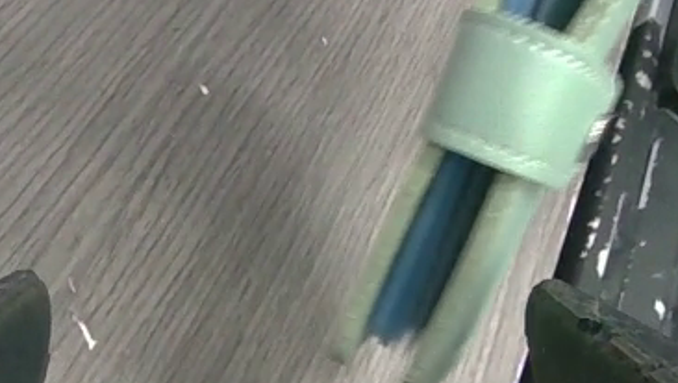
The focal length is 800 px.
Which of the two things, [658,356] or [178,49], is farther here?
[178,49]

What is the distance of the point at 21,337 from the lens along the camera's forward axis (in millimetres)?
131

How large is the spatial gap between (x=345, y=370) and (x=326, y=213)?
45mm

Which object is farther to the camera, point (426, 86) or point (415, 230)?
point (426, 86)

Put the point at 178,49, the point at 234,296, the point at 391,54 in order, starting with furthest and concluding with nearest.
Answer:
the point at 391,54, the point at 178,49, the point at 234,296

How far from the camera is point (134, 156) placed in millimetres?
208

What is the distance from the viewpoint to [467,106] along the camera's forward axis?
0.398ft

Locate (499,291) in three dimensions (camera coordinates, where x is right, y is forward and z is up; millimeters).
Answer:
(50, 255, -32)

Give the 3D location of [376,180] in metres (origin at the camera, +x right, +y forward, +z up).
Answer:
(0.011, 0.247, 0.003)

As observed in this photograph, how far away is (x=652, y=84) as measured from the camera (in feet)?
1.12

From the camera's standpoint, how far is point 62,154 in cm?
19.8

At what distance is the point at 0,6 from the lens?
20.5cm

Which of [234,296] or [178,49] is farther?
[178,49]

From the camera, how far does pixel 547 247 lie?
0.897 feet

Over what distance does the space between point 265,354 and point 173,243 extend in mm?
37

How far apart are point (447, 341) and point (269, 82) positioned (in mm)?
128

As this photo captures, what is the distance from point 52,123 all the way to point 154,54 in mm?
38

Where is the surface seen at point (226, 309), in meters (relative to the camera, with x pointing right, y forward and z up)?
(-0.029, 0.205, -0.031)

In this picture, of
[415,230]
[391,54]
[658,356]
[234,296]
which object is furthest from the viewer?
[391,54]

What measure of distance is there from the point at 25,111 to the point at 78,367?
0.07 meters

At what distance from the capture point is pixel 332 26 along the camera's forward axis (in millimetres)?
262

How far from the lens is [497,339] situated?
24.7 cm

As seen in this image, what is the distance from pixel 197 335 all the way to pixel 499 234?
0.323 feet
